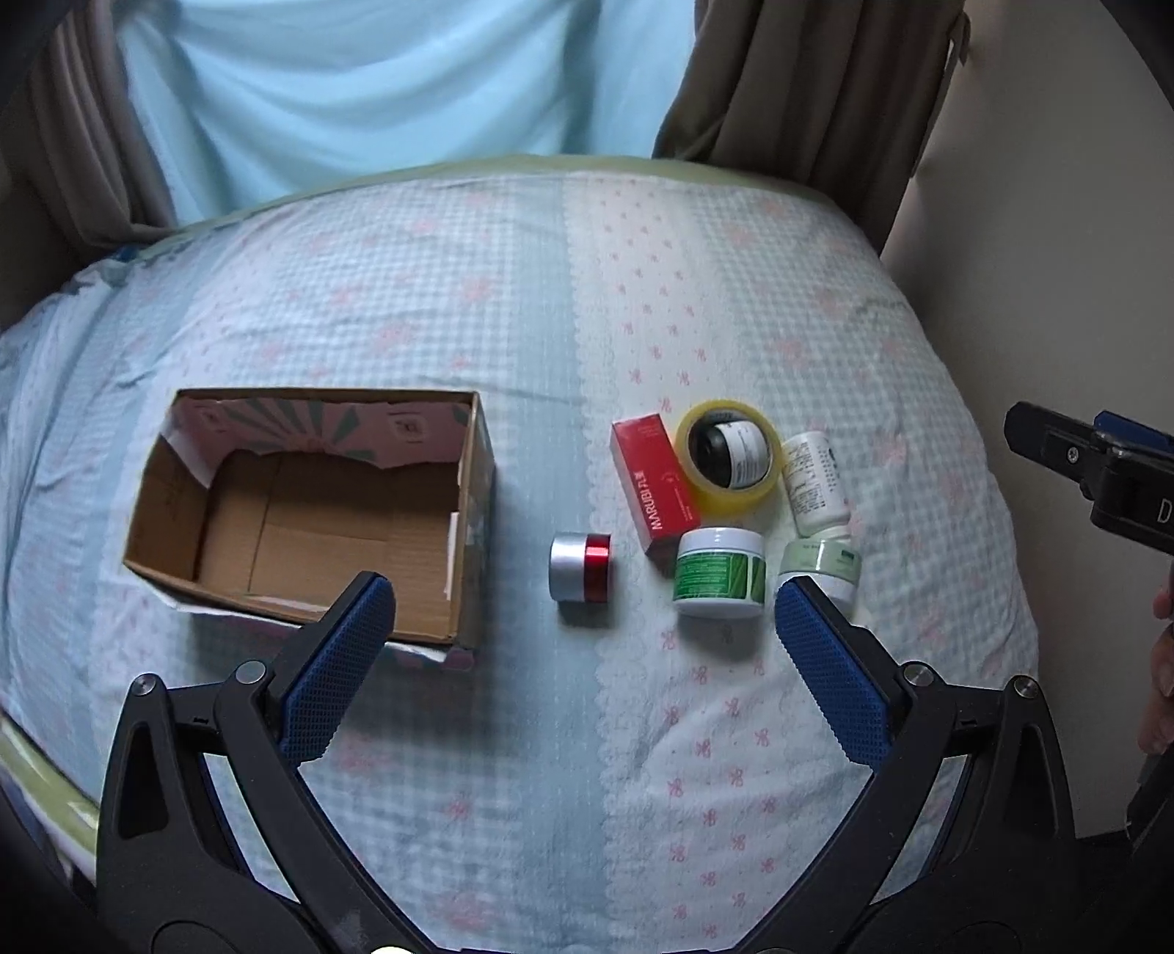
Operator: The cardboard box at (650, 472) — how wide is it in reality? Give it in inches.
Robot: 2 inches.
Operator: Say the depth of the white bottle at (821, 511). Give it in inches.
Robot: 13 inches.
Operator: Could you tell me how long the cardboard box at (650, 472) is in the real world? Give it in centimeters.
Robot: 11 centimeters.
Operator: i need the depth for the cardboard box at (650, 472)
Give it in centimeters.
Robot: 34 centimeters.
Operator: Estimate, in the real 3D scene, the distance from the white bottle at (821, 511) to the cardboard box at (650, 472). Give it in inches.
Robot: 6 inches.
